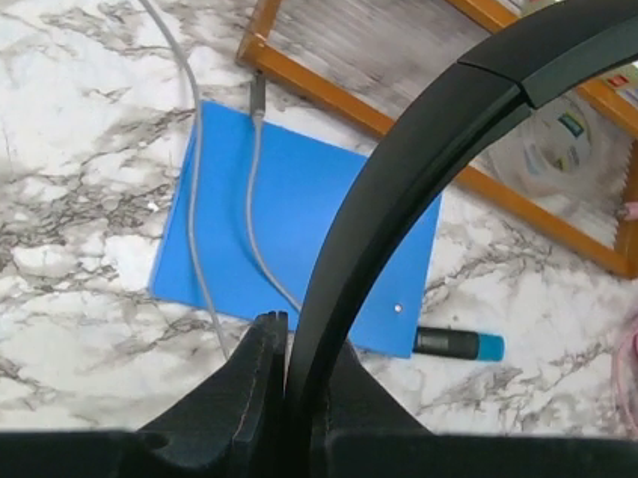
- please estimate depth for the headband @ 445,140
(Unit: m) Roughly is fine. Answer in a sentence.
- The headband @ 445,140 is at a depth of 0.08 m.
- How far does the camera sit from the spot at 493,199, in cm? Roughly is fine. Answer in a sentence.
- The spot at 493,199 appears at a camera distance of 57 cm.
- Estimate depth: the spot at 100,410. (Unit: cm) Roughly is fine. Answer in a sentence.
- From the lens, the spot at 100,410 is about 41 cm away.
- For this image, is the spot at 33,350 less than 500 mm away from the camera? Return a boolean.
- True
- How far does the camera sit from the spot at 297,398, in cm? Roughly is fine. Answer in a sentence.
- The estimated depth of the spot at 297,398 from the camera is 9 cm.
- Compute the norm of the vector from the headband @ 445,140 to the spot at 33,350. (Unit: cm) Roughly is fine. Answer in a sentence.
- As the crow flies, the headband @ 445,140 to the spot at 33,350 is 39 cm.
